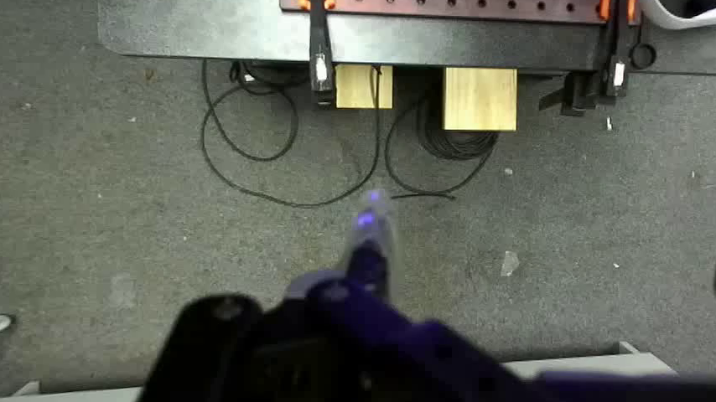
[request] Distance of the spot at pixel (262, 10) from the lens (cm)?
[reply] 46 cm.
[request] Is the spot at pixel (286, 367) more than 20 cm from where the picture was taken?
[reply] No.
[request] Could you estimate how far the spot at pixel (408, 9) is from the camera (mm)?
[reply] 449 mm.
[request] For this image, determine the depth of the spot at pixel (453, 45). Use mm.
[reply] 458 mm.
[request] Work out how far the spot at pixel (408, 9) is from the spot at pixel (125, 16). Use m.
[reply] 0.20 m.
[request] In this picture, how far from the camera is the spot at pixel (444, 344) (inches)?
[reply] 4 in.
